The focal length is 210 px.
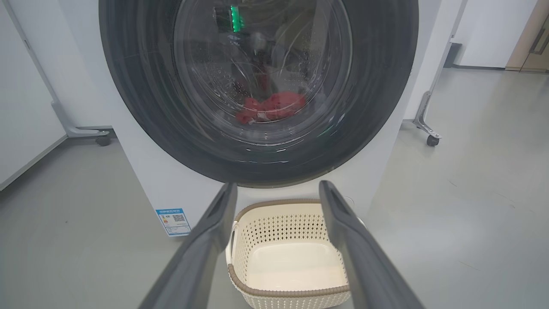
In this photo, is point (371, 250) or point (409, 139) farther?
point (409, 139)

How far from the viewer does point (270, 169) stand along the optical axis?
1.346 feet

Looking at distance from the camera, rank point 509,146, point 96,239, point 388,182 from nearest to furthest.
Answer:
point 96,239
point 388,182
point 509,146

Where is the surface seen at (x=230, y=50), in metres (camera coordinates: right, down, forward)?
(-0.083, -0.216, 0.383)

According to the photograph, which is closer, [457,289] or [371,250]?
[371,250]

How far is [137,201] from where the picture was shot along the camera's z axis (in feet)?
2.294

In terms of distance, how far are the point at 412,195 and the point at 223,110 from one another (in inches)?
28.02

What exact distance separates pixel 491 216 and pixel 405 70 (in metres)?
0.700

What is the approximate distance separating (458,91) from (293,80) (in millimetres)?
2176

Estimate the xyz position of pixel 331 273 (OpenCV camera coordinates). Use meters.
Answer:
(0.137, 0.258, 0.502)

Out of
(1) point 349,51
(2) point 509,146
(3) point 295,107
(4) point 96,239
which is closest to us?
(1) point 349,51

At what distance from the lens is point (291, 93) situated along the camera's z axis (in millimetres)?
446

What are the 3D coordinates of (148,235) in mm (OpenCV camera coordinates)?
(-363, 197, 591)

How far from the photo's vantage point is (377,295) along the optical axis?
0.174ft

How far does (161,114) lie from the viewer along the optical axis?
1.109ft

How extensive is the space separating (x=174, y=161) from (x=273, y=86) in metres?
0.254

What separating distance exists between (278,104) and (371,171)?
0.270 meters

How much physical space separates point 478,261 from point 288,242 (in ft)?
1.678

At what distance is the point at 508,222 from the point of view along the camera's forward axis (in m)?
0.643

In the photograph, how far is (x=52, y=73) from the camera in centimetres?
83.2

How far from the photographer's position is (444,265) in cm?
52.7

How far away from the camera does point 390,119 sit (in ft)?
1.371

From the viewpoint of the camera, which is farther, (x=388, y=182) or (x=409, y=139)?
(x=409, y=139)
